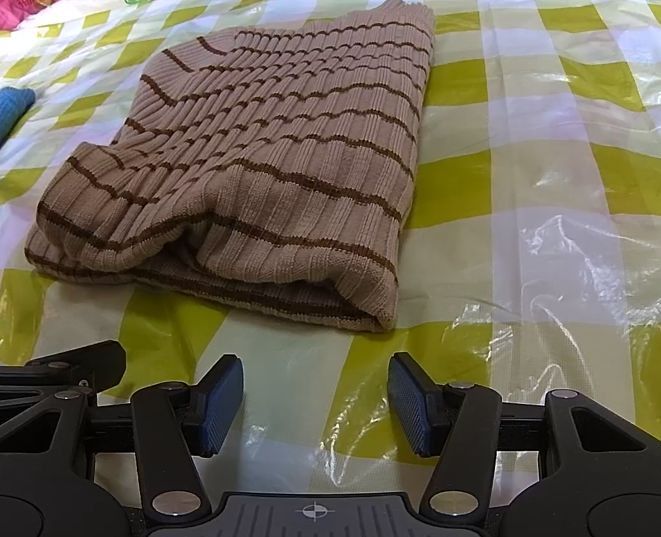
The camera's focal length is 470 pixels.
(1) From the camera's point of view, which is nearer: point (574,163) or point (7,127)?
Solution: point (574,163)
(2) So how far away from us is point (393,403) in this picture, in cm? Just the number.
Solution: 15.1
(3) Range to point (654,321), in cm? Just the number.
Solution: 15.0
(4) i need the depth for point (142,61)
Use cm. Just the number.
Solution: 43.1
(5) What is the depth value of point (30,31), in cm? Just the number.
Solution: 64.2
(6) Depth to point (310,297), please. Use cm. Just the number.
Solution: 18.8
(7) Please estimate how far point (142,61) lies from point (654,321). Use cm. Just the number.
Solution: 48.4
